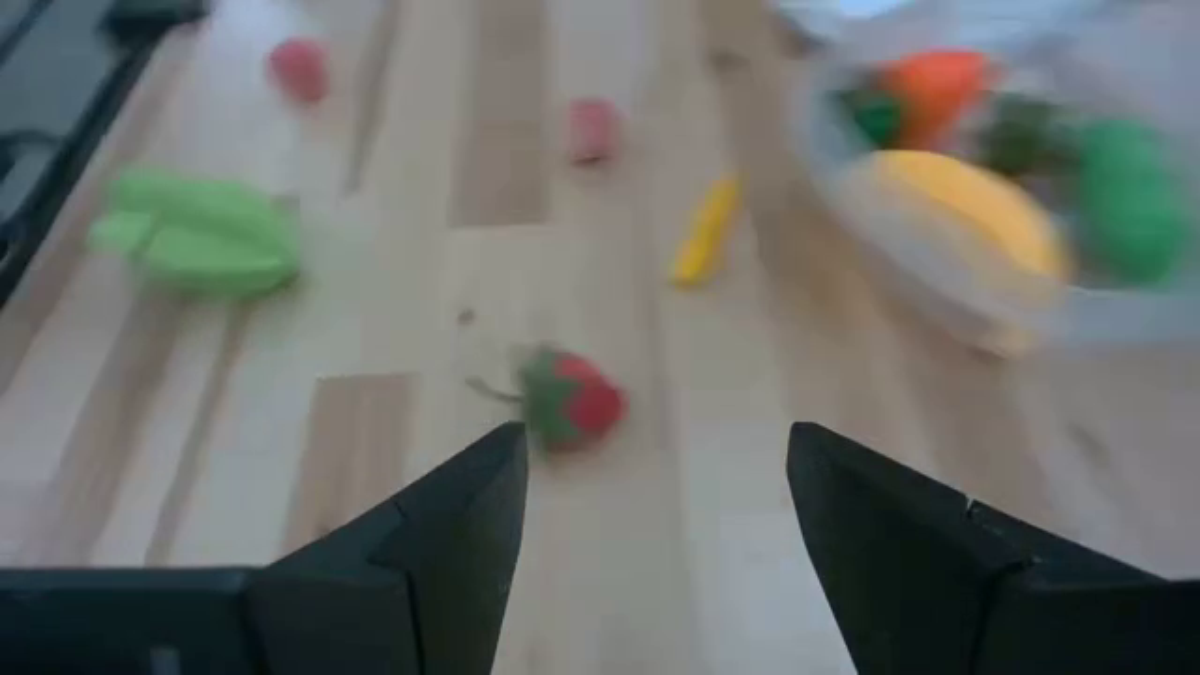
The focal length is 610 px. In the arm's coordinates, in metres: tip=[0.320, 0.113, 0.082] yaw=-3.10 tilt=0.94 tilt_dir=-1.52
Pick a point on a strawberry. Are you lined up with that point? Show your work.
Strawberry: pixel (572, 404)
Going straight down, the gripper lands at: (639, 573)
Error right in the image ≈ -0.020 m
Error up in the image ≈ 0.046 m
Image right, in the arm's axes = (cos(yaw), sin(yaw)) = (cos(-3.10), sin(-3.10)) = (-0.999, -0.042)
Image up, in the arm's axes = (-sin(yaw), cos(yaw)) = (0.042, -0.999)
Move = error right × image right + error up × image up = -0.020 × (-0.999, -0.042) + 0.046 × (0.042, -0.999) = (0.022, -0.045) m
Goal = tip + move = (0.320, 0.113) + (0.022, -0.045) = (0.342, 0.068) m
Distance to move = √(0.022² + (-0.045)²) = 0.050 m
Lined up (within 0.02 m)? 0.050 ≥ 0.02, so no
